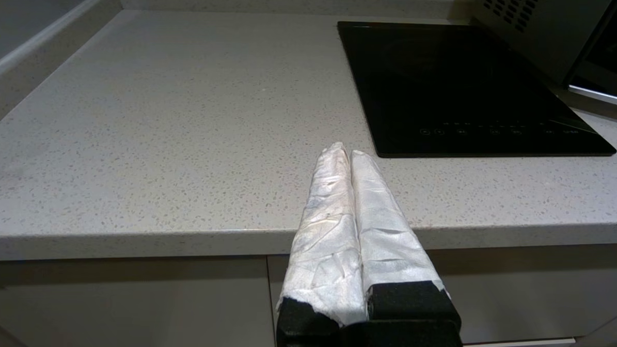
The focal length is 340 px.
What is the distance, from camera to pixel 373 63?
0.570 m

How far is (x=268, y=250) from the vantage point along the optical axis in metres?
0.333

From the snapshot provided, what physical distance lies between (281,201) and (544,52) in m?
0.497

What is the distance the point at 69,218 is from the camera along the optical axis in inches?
12.64

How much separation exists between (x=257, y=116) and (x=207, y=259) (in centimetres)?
19.5

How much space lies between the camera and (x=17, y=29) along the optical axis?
476mm

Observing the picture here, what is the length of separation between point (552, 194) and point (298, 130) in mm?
301

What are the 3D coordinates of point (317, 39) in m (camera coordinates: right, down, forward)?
(0.017, -0.256, 0.642)

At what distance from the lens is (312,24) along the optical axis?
0.697m

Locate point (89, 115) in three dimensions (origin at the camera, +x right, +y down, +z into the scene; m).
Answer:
(-0.283, -0.074, 0.437)

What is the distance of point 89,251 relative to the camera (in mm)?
322

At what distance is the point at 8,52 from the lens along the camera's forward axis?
0.459 metres

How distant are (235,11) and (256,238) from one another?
0.588 metres

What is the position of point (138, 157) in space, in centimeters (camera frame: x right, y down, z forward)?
(-19.2, -1.8, 38.3)

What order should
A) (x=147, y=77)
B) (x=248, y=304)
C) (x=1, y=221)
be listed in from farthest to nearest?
(x=147, y=77)
(x=248, y=304)
(x=1, y=221)

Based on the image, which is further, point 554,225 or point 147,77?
point 147,77

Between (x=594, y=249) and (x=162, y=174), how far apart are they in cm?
49.6

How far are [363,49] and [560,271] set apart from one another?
0.456 metres

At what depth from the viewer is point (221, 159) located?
1.264 feet

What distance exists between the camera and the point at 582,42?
0.459m

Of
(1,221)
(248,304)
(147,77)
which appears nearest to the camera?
(1,221)

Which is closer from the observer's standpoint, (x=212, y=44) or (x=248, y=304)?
(x=248, y=304)
